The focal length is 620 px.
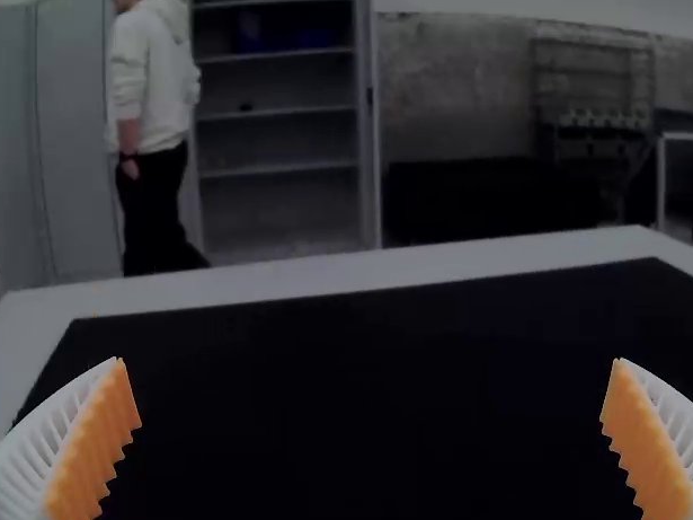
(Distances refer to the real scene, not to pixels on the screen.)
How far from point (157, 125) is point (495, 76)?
9.036 feet

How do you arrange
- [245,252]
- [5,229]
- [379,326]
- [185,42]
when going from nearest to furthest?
[379,326], [185,42], [5,229], [245,252]

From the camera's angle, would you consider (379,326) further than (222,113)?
No

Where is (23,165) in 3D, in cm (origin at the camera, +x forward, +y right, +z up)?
(317.9, -195.1, 57.7)

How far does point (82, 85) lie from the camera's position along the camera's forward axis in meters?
3.197

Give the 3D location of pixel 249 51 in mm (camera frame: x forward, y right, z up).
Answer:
(3509, -594, 1256)

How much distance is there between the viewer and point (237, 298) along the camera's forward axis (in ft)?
3.060

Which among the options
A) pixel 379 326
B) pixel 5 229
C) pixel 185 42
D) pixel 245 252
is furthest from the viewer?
pixel 245 252

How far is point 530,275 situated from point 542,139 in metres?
3.542

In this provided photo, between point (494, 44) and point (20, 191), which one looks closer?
point (20, 191)

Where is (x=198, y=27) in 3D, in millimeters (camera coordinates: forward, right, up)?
(3586, -954, 1478)

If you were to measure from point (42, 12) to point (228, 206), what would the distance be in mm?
1848

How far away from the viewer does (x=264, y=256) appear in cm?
370.8

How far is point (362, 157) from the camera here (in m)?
3.422

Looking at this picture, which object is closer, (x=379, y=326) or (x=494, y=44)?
(x=379, y=326)

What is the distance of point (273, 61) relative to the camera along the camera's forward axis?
3.660 meters

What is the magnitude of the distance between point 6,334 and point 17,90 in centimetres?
286.4

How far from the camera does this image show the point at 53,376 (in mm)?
658

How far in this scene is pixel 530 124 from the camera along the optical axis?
425.0 cm

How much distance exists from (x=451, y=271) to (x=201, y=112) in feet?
9.959

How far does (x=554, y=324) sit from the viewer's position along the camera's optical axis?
745mm

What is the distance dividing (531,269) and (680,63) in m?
4.444

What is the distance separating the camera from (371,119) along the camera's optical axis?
314.2 cm
